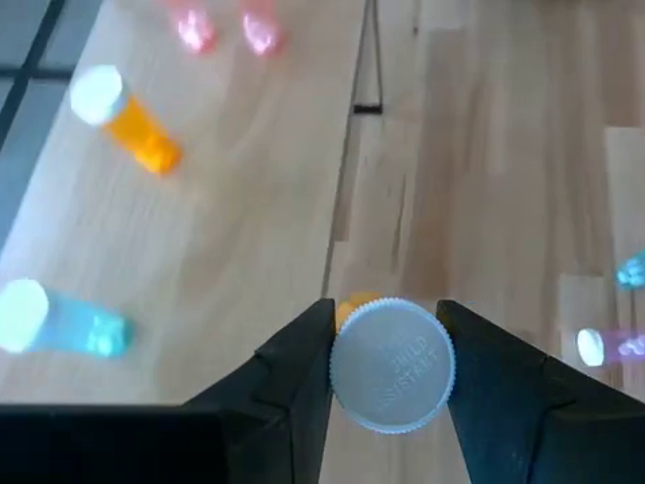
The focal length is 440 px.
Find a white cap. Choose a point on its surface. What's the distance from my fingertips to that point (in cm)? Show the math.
Where the fingertips would meet: pixel (393, 321), depth: about 11.0 cm
White cap: pixel (18, 311), depth: about 17.3 cm
Ahead = object depth - fingertip depth = 17.3 - 11.0 = 6.3 cm
Right of the fingertips: about -14.5 cm
Down from the fingertips: about 0.7 cm
Total distance = sqrt(ahead^2 + right^2 + down^2) = sqrt(6.3^2 + (-14.5)^2 + 0.7^2) = 15.8 cm
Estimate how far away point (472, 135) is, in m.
0.41
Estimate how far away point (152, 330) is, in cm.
22.5
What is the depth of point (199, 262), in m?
0.23
